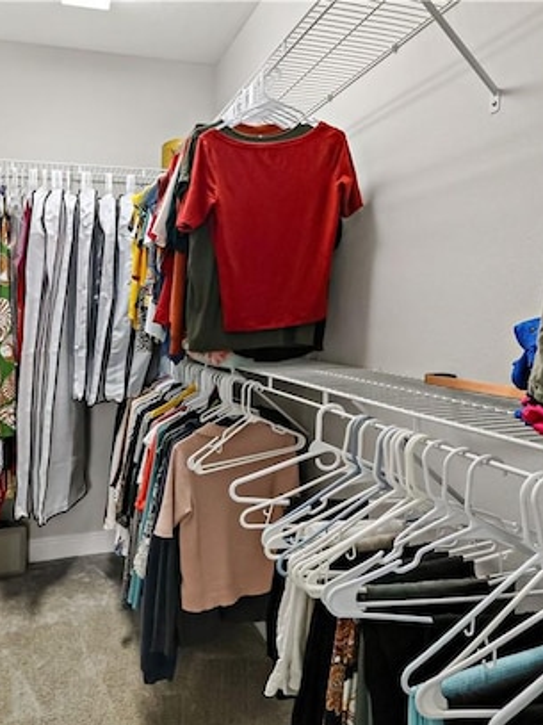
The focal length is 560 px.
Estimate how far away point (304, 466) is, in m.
1.146
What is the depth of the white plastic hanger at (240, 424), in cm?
159.6
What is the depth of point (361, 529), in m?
0.958
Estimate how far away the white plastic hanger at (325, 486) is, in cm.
107.4
